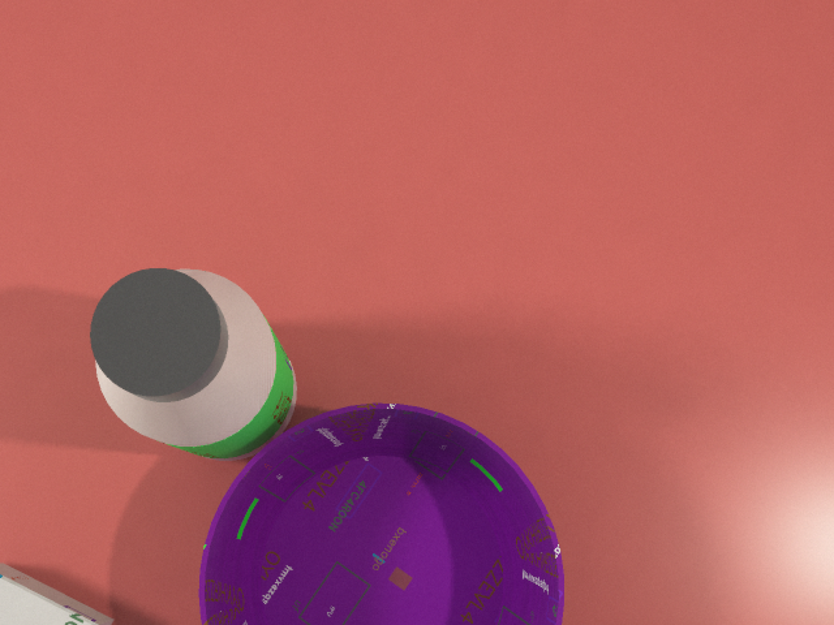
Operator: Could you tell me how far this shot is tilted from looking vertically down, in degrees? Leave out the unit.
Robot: 11
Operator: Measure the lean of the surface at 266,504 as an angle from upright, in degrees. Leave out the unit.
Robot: 21
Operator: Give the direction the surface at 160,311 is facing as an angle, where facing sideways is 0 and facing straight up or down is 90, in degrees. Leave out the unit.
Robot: 90
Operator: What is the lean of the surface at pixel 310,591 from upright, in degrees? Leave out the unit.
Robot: 90
